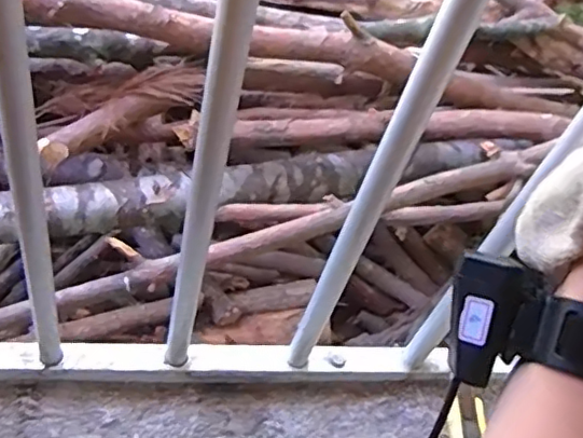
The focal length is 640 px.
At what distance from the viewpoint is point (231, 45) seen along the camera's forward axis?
30.6 cm

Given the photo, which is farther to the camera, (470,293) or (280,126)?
(280,126)

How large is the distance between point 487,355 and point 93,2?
62.9 centimetres

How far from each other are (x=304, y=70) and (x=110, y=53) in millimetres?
290

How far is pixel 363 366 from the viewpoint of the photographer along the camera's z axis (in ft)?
1.891

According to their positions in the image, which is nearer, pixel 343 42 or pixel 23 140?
pixel 23 140

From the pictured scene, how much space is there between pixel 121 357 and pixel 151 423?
61 mm

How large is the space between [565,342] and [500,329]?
0.109 feet

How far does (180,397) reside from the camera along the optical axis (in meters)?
0.542

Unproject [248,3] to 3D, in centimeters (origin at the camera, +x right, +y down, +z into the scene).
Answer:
(-2.0, -9.7, 29.3)

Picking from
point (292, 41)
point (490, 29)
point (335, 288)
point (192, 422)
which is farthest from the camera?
point (490, 29)

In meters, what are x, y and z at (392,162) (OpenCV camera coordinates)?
(0.057, -0.032, 0.384)

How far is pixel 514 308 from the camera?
35.1cm

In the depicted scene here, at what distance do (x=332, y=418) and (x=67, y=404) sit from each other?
0.756 ft

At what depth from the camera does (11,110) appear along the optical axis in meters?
0.313

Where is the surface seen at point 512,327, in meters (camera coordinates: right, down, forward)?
(0.114, 0.057, 0.351)

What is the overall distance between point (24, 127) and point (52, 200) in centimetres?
51.9

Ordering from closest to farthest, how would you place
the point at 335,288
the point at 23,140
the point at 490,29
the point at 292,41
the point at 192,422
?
the point at 23,140
the point at 335,288
the point at 192,422
the point at 292,41
the point at 490,29

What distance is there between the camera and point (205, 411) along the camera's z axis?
21.29 inches

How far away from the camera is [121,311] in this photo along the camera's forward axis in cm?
91.3

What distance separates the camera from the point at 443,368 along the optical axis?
591 mm

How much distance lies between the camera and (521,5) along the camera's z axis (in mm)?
1011

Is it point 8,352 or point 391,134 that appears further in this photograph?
point 8,352
